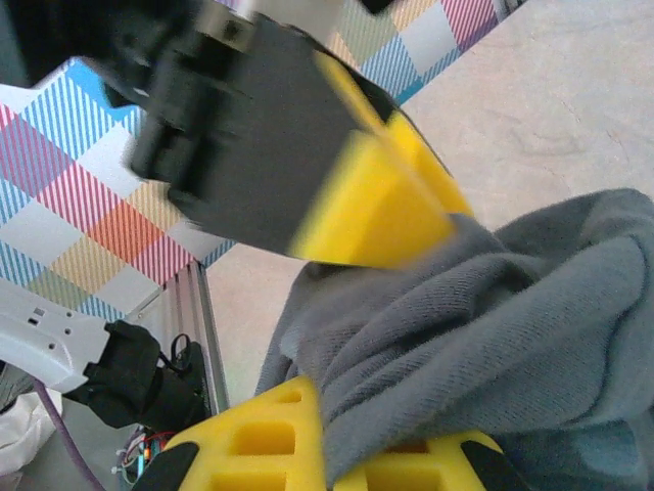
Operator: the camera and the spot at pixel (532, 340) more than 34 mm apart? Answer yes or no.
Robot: yes
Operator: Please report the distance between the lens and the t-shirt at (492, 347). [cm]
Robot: around 6 cm
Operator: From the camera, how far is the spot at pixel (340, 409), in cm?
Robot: around 7 cm
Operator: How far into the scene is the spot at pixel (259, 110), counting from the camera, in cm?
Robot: around 10 cm
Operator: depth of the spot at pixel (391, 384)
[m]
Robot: around 0.07 m
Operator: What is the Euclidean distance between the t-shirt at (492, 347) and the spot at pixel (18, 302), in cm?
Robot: around 41 cm
